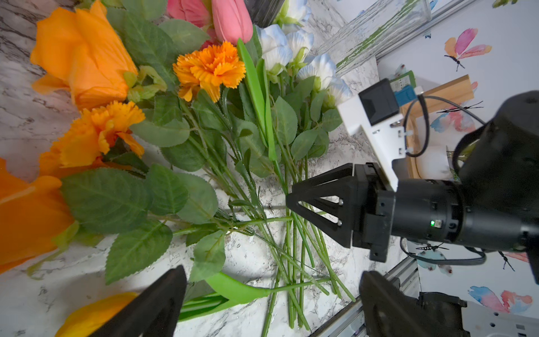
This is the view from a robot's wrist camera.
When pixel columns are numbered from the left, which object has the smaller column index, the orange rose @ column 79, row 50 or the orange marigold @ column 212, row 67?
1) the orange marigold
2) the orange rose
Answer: 2) the orange rose
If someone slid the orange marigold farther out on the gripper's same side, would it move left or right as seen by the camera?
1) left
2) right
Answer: 1) left
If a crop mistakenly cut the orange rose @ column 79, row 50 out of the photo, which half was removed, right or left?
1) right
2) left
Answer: 2) left
